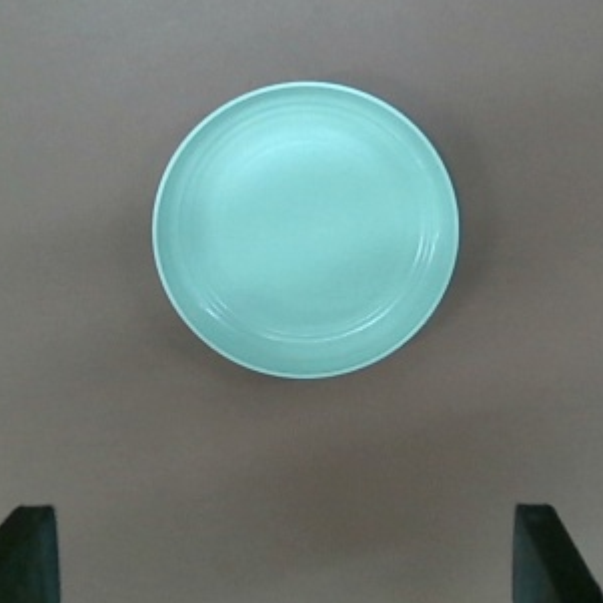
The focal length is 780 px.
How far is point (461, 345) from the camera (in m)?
0.554
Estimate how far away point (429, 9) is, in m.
0.498
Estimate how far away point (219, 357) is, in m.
0.546
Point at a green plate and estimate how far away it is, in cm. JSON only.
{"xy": [305, 215], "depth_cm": 52.1}
